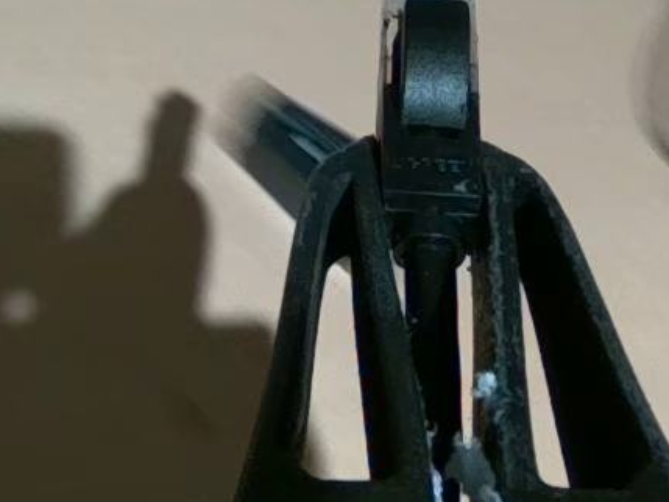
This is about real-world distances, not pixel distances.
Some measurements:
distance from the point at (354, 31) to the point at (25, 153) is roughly 12 centimeters
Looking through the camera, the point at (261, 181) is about 31 centimeters away.
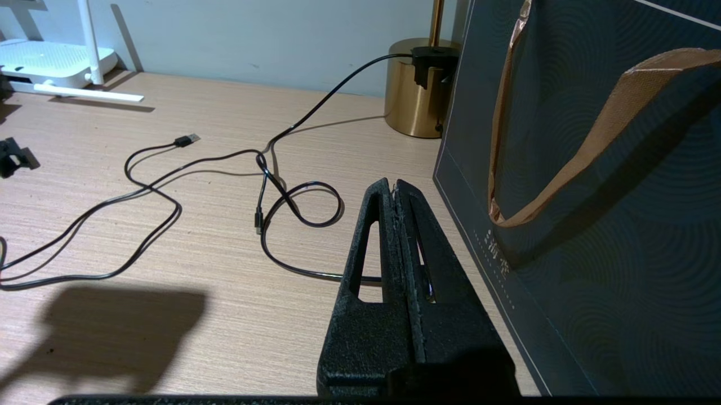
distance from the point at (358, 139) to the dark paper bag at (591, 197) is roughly 36 centimeters
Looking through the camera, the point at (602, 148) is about 16 centimeters away.
